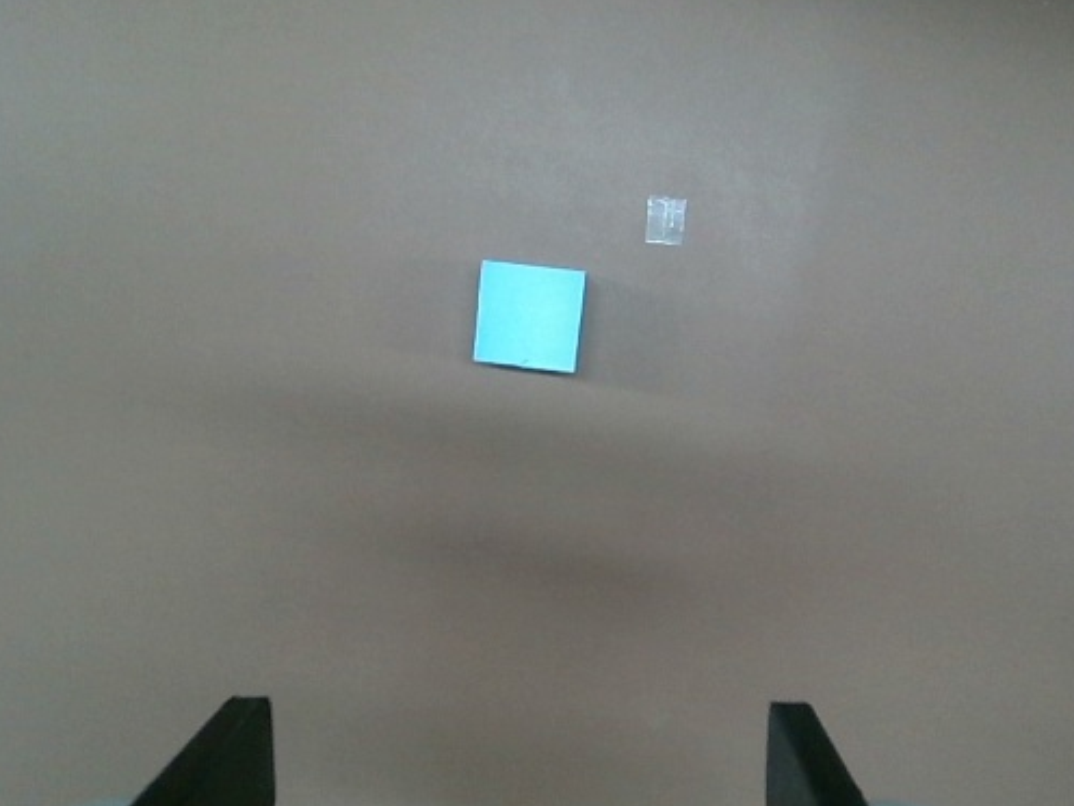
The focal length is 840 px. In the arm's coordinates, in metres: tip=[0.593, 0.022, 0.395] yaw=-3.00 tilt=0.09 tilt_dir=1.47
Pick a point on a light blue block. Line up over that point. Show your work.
Light blue block: pixel (531, 315)
Going straight down, the gripper lands at: (573, 387)
Offset right in the image ≈ -0.025 m
Offset up in the image ≈ 0.051 m
Image right, in the arm's axes = (cos(yaw), sin(yaw)) = (cos(-3.00), sin(-3.00)) = (-0.990, -0.141)
Image up, in the arm's axes = (-sin(yaw), cos(yaw)) = (0.141, -0.990)
Move = offset right × image right + offset up × image up = -0.025 × (-0.990, -0.141) + 0.051 × (0.141, -0.990) = (0.032, -0.047) m
New position = tip + move = (0.593, 0.022) + (0.032, -0.047) = (0.625, -0.025) m
Length of the move = √(0.032² + (-0.047)²) = 0.057 m
Lined up before the move (within 0.02 m)? 0.057 ≥ 0.02, so no
